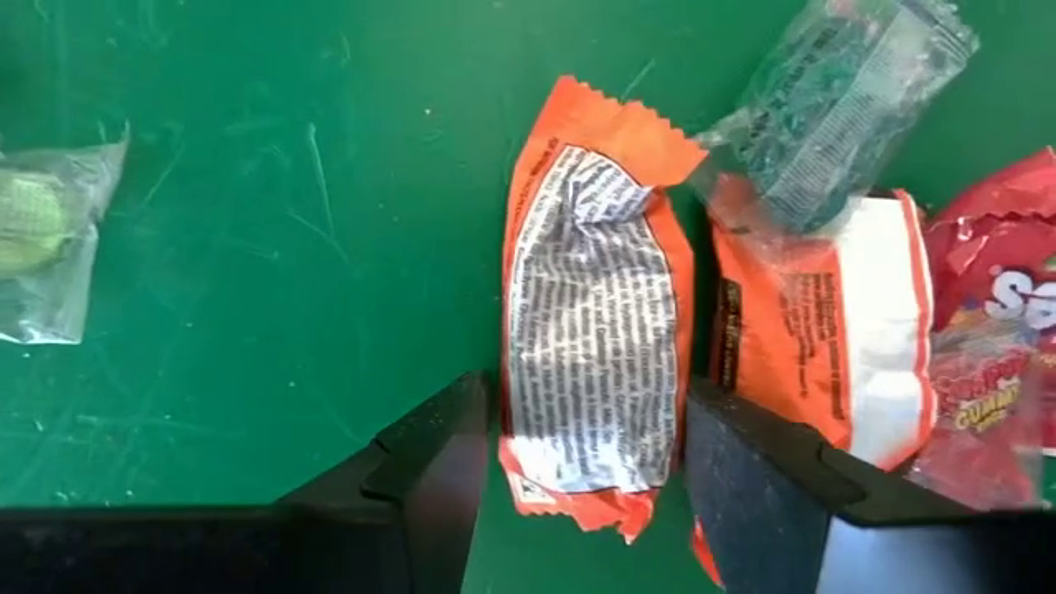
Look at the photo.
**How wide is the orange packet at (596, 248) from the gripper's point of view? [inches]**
1.3 in

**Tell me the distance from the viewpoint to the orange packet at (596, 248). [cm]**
9.5 cm

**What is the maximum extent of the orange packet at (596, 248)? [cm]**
8.0 cm

